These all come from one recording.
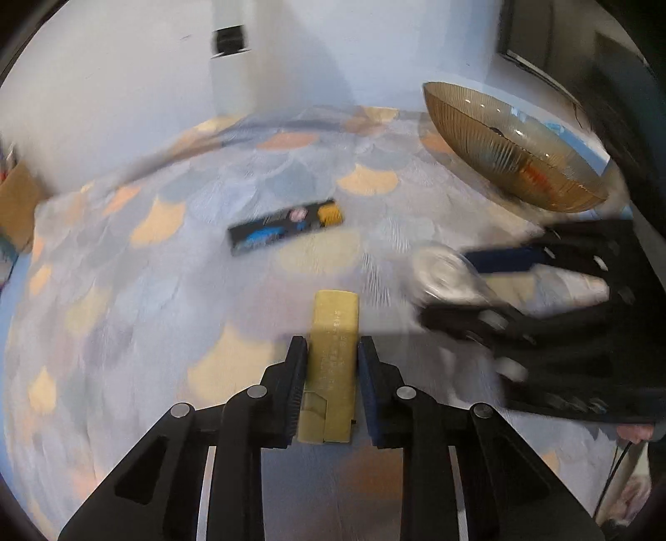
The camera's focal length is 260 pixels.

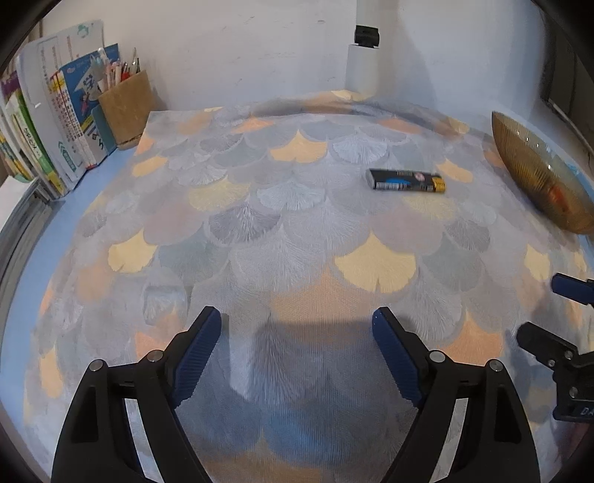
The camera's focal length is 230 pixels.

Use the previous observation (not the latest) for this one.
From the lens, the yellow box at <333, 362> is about 4.3 inches away.
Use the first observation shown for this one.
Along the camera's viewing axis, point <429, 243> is 6.8 inches out.
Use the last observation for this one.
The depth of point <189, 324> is 4.7 inches.
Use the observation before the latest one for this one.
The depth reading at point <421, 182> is 8.5 inches.
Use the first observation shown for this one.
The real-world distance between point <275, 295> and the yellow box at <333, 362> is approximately 2.2 inches.
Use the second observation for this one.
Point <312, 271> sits 5.5 inches from the camera.
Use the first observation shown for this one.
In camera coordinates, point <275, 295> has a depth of 5.7 inches.
